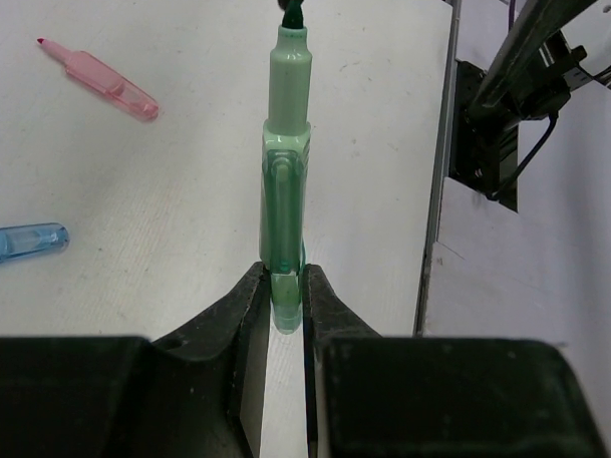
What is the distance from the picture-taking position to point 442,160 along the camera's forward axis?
1.586ft

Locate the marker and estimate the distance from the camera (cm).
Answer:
[287, 186], 10.8 cm

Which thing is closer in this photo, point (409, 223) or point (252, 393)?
point (252, 393)

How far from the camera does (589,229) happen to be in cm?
55.5

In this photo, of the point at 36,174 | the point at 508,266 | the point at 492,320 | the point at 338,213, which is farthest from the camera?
the point at 508,266

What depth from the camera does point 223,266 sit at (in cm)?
34.2

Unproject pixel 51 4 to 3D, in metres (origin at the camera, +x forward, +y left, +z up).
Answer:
(0.366, 0.240, 0.212)

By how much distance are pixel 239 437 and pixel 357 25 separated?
54.3cm

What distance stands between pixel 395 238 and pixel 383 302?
0.073 meters

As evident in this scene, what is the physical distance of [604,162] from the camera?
62.6cm

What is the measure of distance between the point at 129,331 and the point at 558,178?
23.14 inches

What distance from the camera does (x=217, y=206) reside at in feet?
1.178

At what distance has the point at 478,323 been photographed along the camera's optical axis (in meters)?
0.422

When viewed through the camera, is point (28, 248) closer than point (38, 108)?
Yes

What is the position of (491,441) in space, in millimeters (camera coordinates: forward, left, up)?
(30, -14, -16)

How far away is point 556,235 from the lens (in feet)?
1.720

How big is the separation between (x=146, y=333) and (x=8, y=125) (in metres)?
0.204

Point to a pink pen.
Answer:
(99, 77)

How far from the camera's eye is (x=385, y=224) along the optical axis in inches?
16.61
